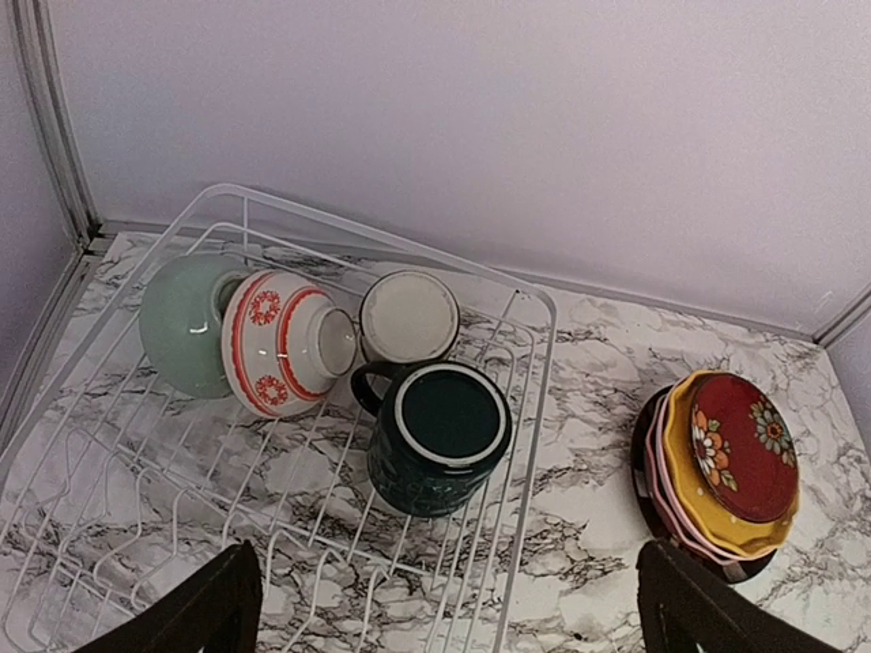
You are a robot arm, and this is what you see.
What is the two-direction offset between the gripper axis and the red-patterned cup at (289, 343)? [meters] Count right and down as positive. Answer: [-0.104, 0.037]
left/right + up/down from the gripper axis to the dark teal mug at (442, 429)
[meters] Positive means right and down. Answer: [-0.002, 0.073]
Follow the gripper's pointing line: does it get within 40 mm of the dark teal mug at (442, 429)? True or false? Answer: False
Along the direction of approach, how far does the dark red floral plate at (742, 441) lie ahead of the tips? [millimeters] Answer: 248
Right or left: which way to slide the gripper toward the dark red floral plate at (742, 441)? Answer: right
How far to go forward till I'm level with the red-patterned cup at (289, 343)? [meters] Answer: 0.202
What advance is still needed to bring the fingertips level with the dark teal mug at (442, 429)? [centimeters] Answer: 15.9
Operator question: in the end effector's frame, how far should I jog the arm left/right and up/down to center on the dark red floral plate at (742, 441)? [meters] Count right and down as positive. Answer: [0.297, 0.167]
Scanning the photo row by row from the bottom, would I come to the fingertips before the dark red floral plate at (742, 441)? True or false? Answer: True
